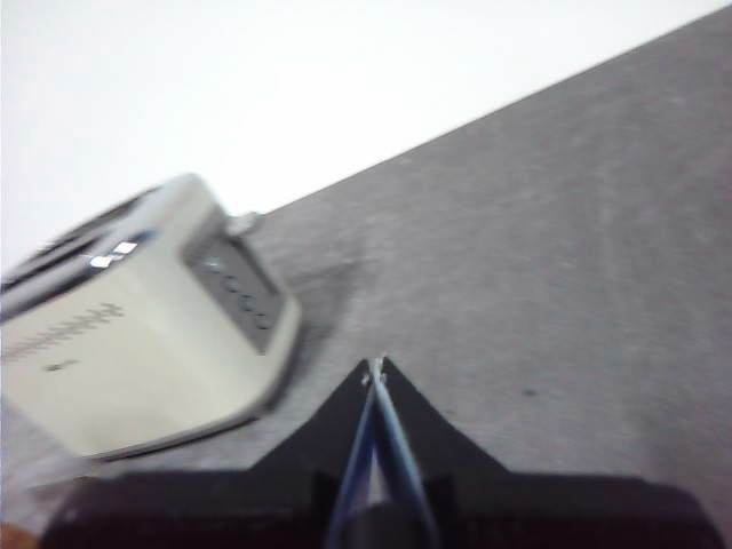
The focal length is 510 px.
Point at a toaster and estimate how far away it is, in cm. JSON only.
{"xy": [151, 331], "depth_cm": 37.1}
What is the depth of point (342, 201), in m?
0.752
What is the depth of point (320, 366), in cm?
45.1
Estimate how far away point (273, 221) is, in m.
0.831
